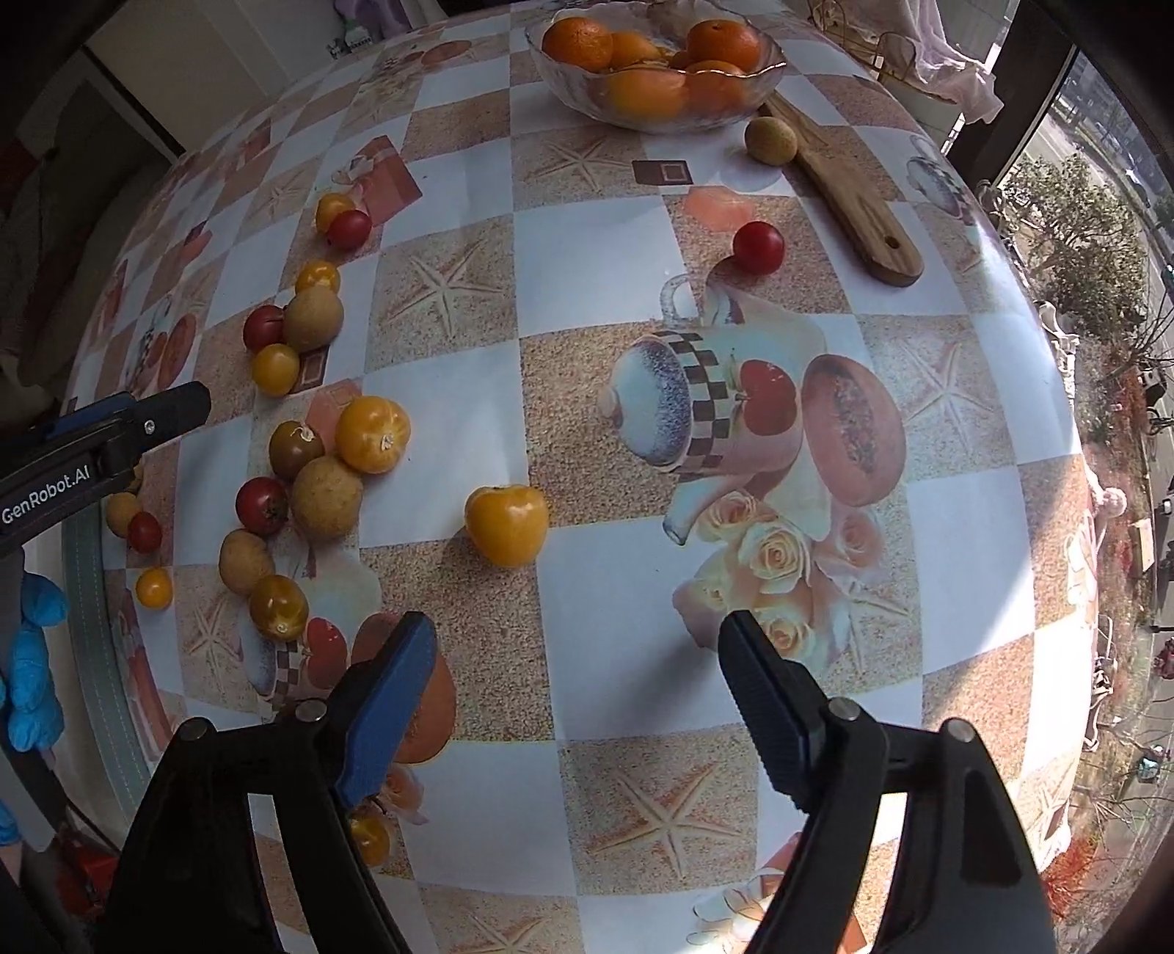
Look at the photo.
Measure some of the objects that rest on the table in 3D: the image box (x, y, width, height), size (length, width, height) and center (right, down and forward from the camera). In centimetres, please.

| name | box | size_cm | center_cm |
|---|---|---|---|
| yellow tomato | [464, 485, 86, 82] | [2.3, 2.1, 2.0] | [-2.1, 1.5, 12.6] |
| small brown potato | [290, 456, 73, 86] | [2.7, 2.1, 2.3] | [-8.3, 0.8, 13.2] |
| yellow tomato | [335, 395, 76, 79] | [2.4, 2.0, 2.1] | [-6.8, -1.3, 13.7] |
| small brown potato | [219, 529, 56, 68] | [2.4, 1.9, 2.1] | [-12.3, 3.1, 13.2] |
| red cherry tomato | [733, 221, 52, 54] | [1.7, 1.7, 1.7] | [6.2, -8.2, 14.1] |

